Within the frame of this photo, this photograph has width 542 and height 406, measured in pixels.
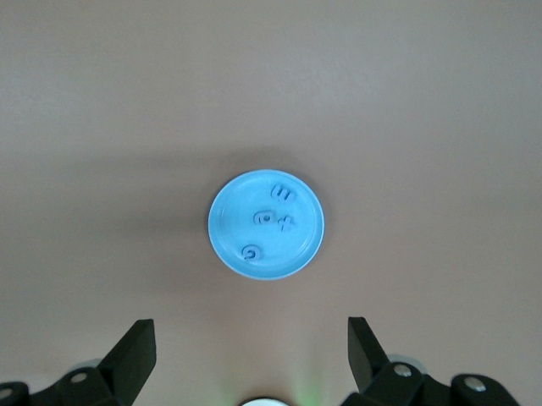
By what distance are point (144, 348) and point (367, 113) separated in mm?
490

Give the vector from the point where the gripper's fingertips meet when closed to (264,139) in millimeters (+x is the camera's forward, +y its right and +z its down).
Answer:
(377, -3, -167)

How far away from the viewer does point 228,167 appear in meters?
0.55

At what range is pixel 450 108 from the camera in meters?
0.53

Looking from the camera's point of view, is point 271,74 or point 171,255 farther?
point 171,255

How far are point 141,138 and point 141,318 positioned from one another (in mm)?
346

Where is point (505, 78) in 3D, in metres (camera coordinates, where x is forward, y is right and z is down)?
(0.514, 0.368, -0.200)

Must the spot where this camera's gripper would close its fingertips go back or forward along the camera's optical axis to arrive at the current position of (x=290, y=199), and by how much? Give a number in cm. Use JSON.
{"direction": "forward", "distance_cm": 39.9}

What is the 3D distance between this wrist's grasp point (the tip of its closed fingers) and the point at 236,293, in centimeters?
47.1

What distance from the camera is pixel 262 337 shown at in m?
0.65

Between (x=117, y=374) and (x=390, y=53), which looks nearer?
(x=117, y=374)

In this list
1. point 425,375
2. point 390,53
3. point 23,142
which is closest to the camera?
point 425,375

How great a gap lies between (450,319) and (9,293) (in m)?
0.85

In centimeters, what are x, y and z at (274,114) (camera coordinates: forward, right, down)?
(53.0, 0.3, -14.5)

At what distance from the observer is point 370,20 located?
1.615 feet

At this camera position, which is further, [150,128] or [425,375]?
[150,128]

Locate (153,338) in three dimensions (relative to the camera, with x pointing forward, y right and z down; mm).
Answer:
(149, -55, 62)

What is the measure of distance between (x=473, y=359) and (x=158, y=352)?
639 mm

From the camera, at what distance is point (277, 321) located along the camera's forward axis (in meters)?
0.64

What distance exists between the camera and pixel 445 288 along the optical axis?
0.62m

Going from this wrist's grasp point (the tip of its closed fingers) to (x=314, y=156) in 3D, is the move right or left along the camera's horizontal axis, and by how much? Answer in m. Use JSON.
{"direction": "right", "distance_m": 0.080}

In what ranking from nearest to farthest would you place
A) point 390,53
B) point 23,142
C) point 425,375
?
point 425,375 < point 390,53 < point 23,142

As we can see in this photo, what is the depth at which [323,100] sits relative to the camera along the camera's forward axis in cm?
52.4

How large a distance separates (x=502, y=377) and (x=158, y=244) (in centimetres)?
74.5

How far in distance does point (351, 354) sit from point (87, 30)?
58.1 cm

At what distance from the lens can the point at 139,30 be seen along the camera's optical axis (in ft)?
1.63

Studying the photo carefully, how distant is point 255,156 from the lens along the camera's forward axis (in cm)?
54.9
